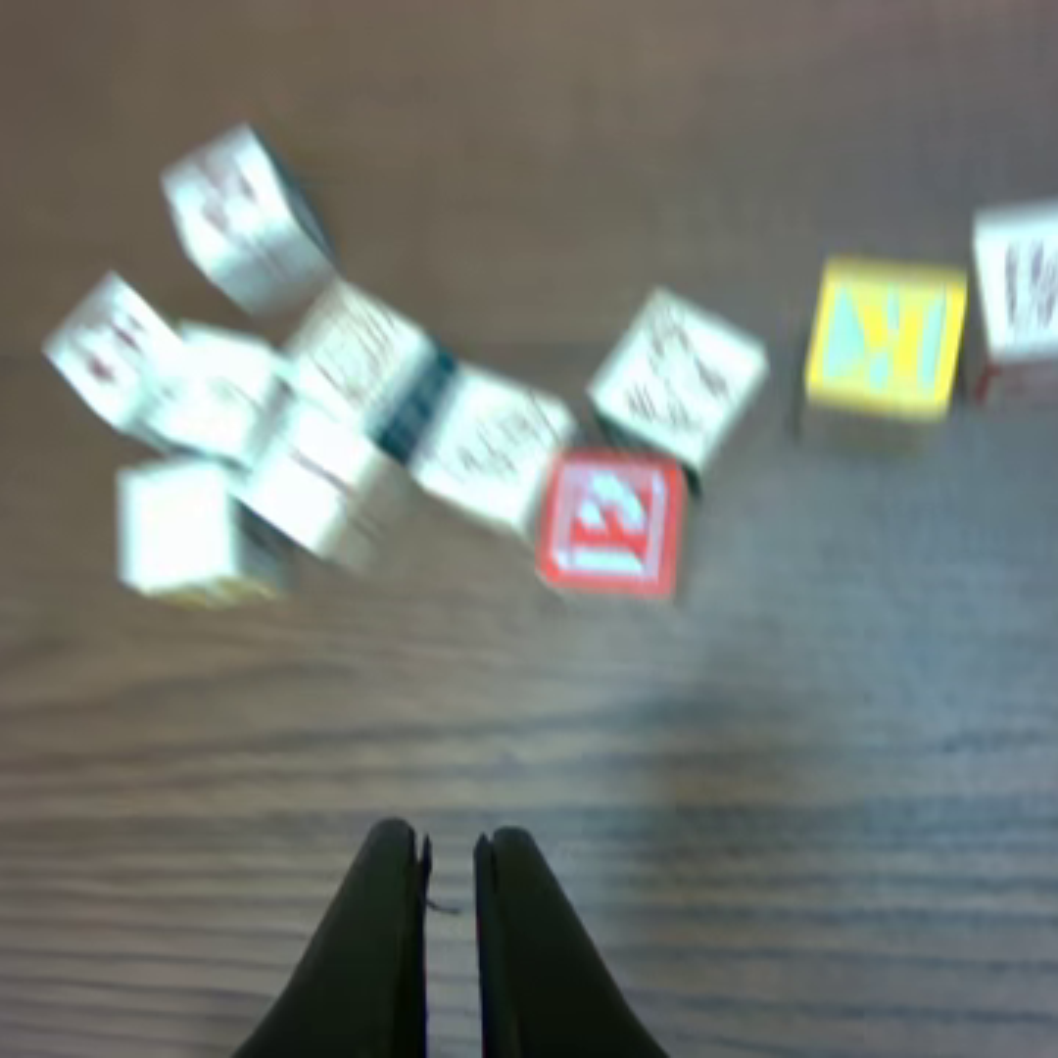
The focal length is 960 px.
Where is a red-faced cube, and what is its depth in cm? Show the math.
Location: (609, 539)
Opposite edges: (604, 595), (616, 455)
Apparent size = sqrt((616 - 604)^2 + (595 - 455)^2) = 141 px
True size ≈ 3.2 cm
Distance from the camera = focal length * true size / apparent size = 960 * 3.2 / 141 = 21.8 cm
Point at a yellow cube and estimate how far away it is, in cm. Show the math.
Location: (889, 318)
Opposite edges: (814, 326), (959, 350)
Apparent size = sqrt((959 - 814)^2 + (350 - 326)^2) = 147 px
True size ≈ 3.0 cm
Distance from the camera = focal length * true size / apparent size = 960 * 3.0 / 147 = 19.6 cm
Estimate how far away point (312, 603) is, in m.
0.262
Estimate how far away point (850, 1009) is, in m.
0.204
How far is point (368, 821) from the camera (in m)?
0.244
